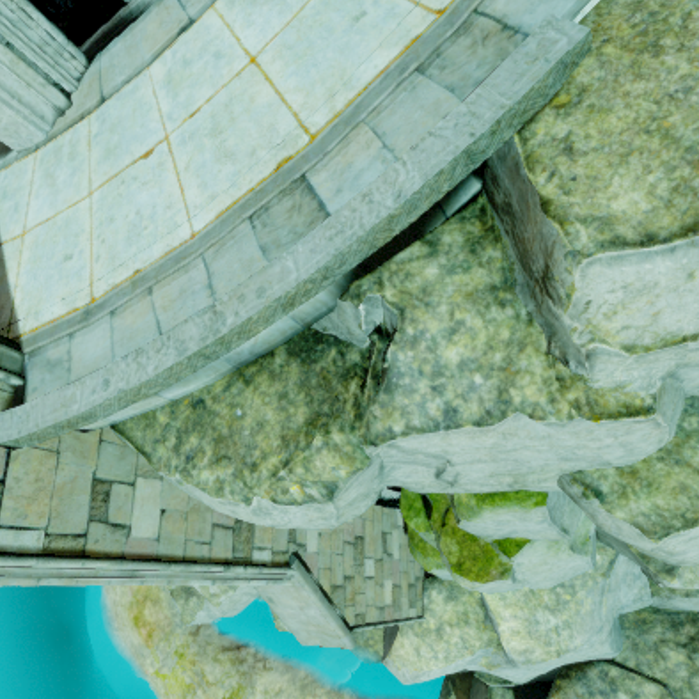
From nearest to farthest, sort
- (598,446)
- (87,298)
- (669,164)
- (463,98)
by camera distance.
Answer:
1. (669,164)
2. (463,98)
3. (598,446)
4. (87,298)

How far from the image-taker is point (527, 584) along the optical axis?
30.7 feet

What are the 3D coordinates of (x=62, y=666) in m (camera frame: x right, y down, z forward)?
(-14.08, 15.54, 25.88)

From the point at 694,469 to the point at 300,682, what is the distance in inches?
663

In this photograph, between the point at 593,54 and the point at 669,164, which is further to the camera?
the point at 593,54

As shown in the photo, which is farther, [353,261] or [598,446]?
[598,446]

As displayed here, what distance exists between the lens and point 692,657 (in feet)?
34.0

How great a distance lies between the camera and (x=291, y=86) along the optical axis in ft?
12.9

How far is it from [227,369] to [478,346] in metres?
1.81

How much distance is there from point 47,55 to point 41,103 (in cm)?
40

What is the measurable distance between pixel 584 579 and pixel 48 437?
30.7 ft

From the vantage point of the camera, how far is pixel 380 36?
3713 mm

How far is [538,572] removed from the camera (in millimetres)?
8919

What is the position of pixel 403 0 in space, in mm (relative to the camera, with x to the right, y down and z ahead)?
(317, -2170, 3728)

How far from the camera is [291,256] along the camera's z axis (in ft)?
10.8

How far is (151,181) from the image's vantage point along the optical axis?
429cm

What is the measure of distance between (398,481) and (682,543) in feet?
6.56

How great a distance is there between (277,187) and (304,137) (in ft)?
1.20

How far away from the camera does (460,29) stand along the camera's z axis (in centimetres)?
344

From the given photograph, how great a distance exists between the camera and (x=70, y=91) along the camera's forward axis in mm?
5280

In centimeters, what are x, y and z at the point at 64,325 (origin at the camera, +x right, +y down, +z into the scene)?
(-219, -18, 418)

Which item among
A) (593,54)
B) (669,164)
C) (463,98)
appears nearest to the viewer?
(669,164)

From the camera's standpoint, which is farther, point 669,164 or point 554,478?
point 554,478
